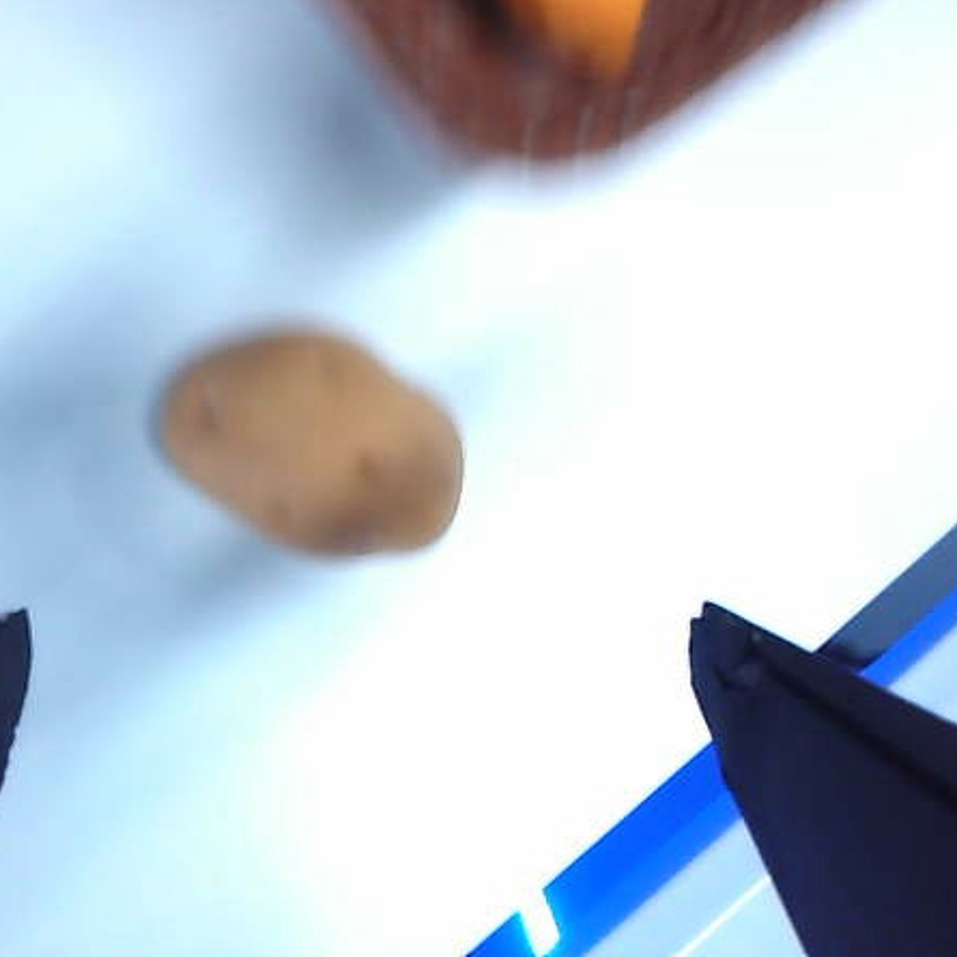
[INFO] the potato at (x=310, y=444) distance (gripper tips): 13.1 cm.
